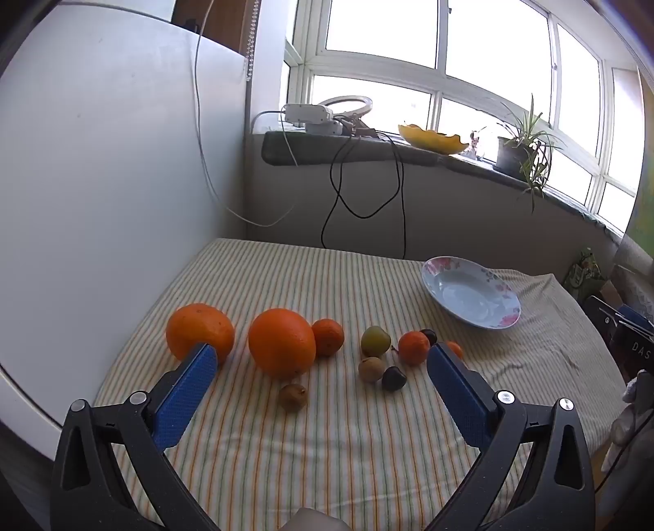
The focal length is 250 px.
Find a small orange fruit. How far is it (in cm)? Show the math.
Position in the image: (328, 332)
Edges: (325, 318), (332, 355)
Apparent size = √((332 - 325)² + (355 - 318)²) = 38 px
Actual size ≈ 4.1 cm
Depth = focal length · actual size / apparent size = 250 · 4.1 / 38 = 27.0 cm
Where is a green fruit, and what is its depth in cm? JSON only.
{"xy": [375, 342], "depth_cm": 25.7}
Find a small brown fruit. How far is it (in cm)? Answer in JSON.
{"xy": [291, 395], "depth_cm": 19.8}
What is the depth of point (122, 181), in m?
0.204
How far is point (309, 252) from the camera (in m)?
0.443
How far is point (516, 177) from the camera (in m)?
0.527
